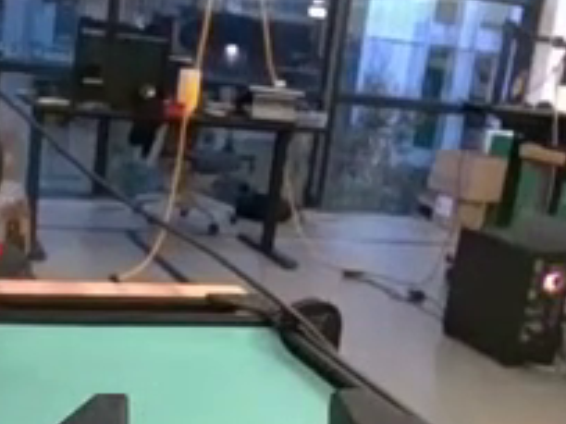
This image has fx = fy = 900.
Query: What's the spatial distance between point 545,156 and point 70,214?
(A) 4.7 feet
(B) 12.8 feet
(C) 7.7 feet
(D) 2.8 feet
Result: (C)
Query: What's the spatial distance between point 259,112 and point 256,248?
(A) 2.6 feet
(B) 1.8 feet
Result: (A)
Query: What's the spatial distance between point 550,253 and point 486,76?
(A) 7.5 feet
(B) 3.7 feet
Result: (A)
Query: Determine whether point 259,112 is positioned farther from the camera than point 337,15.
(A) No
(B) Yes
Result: (A)
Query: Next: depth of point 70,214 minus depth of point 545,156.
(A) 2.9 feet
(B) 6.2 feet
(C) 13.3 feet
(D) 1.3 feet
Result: (A)
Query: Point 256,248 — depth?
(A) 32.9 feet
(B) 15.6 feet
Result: (B)
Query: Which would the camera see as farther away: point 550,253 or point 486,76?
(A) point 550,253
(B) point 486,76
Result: (B)
